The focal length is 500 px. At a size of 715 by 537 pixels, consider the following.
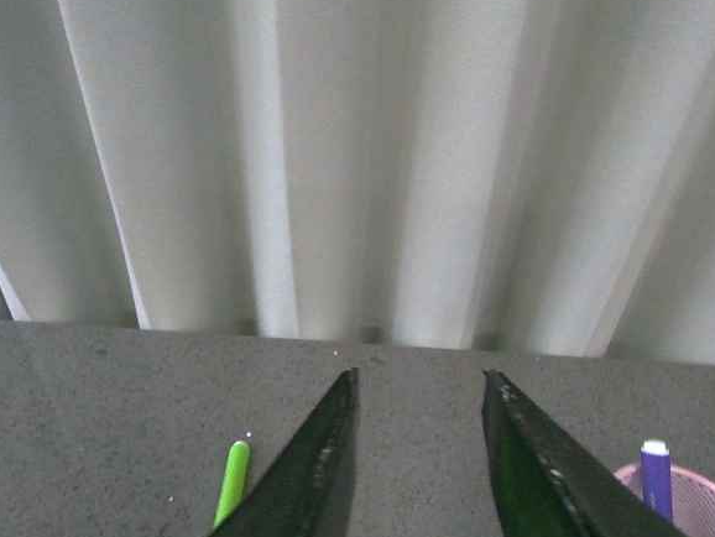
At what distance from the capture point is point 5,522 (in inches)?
13.68

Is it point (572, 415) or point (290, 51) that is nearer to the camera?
point (290, 51)

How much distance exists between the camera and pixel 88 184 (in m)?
0.505

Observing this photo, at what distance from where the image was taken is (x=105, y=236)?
542 millimetres

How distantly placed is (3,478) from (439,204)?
1.368 feet

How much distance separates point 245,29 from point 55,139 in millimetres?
223

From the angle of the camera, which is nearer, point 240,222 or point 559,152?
point 559,152

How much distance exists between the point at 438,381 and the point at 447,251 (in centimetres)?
13.1

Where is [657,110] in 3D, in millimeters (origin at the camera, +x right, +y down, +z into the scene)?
(235, -123, 380)

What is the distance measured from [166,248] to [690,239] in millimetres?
525

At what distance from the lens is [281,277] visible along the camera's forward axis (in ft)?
1.627

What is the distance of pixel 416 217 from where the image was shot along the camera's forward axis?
47.1cm

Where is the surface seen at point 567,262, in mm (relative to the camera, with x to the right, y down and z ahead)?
(209, -5, 485)

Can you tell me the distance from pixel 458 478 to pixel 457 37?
1.133 feet

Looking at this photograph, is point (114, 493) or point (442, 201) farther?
point (442, 201)

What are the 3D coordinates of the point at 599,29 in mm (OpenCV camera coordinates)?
(191, -189, 387)

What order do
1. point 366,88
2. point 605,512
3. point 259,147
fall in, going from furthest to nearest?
point 259,147 > point 366,88 > point 605,512

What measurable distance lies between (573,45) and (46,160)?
482 mm

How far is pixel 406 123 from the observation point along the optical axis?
43.4cm

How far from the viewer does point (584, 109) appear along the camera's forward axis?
0.420 meters

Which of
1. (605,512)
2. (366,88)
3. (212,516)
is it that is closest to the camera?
(605,512)

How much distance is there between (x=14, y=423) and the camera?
42.4cm

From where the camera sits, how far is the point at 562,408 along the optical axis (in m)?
0.462
